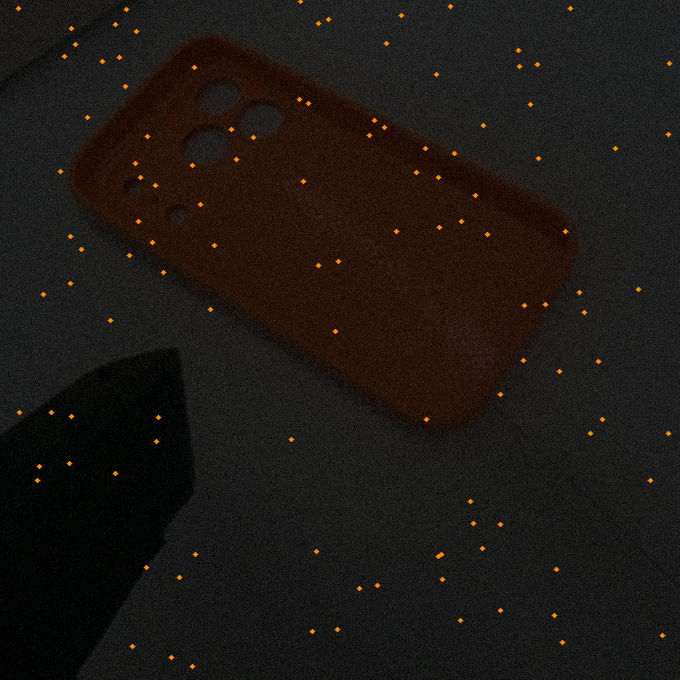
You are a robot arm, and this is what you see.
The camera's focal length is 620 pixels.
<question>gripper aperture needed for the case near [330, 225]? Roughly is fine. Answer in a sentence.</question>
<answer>My estimate is 3 inches.</answer>
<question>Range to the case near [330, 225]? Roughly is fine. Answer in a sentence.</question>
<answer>The depth is 8 inches.</answer>
